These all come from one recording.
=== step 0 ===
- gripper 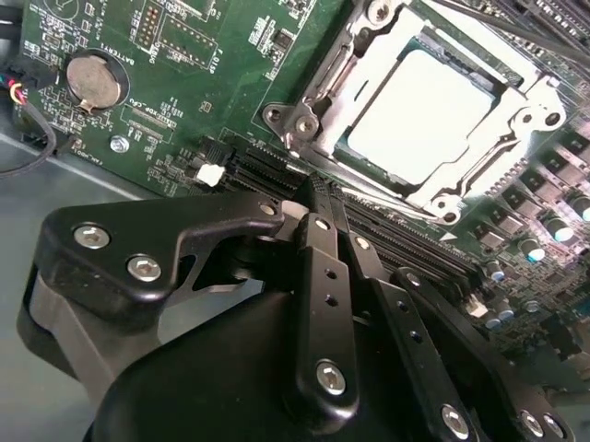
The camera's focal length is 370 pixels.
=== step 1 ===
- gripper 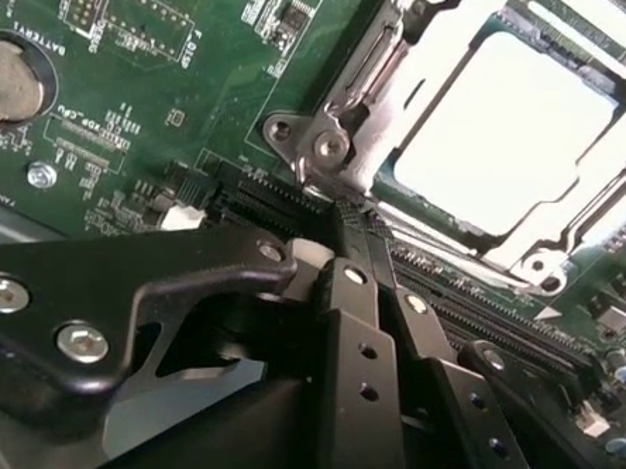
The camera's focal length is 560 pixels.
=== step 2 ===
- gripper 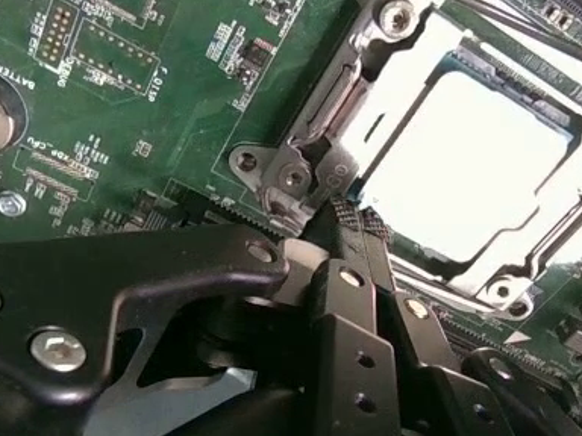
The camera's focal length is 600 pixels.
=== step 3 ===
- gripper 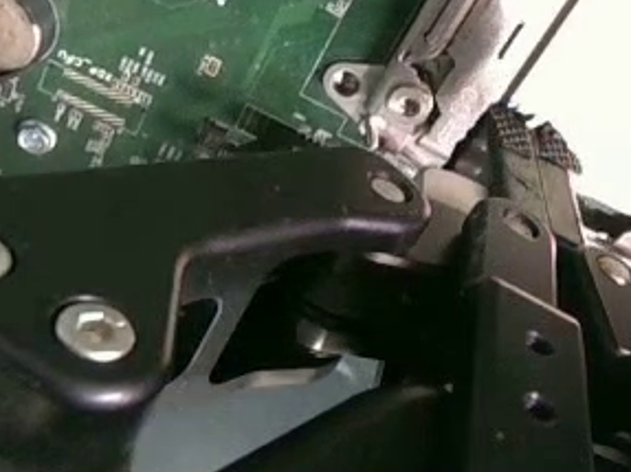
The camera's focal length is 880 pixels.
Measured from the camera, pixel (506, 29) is 0.16 m away.
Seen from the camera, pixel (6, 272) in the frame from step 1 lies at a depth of 0.07 m.
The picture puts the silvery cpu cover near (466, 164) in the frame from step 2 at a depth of 0.15 m.
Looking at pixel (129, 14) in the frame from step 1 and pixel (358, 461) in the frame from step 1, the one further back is pixel (129, 14) in the frame from step 1.
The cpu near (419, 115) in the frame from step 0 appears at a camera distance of 0.14 m.
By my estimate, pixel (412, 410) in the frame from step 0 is 0.07 m from the camera.
